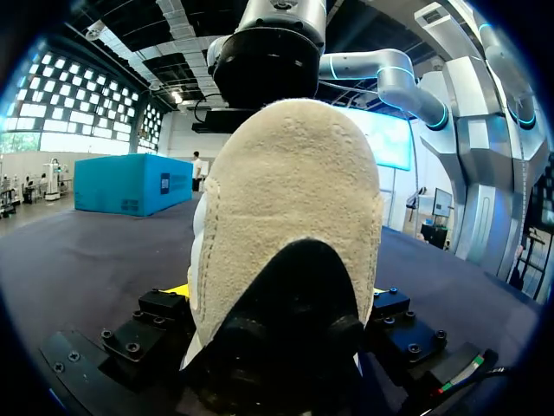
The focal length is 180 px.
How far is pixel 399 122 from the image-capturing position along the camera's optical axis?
1575 mm

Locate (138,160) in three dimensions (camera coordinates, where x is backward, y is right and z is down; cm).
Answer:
(-29.7, -28.8, -10.9)

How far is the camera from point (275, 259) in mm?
50

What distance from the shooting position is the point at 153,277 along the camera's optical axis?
13.8 centimetres

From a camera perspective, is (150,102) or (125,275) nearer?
(125,275)

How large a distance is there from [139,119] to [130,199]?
21.404ft

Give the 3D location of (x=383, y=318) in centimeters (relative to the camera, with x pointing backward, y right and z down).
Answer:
(-5.6, 4.4, 4.3)

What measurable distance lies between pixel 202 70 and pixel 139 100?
101.00 inches

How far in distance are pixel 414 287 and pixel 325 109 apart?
0.693 feet

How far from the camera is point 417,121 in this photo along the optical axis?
2.37 metres

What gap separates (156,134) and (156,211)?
6935mm

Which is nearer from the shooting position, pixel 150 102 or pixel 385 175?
pixel 385 175

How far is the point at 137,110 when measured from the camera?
4.07 meters

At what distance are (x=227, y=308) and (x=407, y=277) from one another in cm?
22.7

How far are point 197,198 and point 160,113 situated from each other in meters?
6.98

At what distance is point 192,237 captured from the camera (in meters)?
0.26

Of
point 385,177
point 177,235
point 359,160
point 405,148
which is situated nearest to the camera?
point 359,160

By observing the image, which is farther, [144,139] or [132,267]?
[144,139]

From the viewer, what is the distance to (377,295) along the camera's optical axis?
0.07 m

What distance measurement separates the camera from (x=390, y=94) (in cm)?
35.2

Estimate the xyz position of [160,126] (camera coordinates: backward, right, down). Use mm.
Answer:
(-5236, -4226, -3138)

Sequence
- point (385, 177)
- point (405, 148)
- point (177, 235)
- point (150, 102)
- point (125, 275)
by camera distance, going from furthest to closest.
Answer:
1. point (150, 102)
2. point (385, 177)
3. point (405, 148)
4. point (177, 235)
5. point (125, 275)

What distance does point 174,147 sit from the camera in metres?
5.07
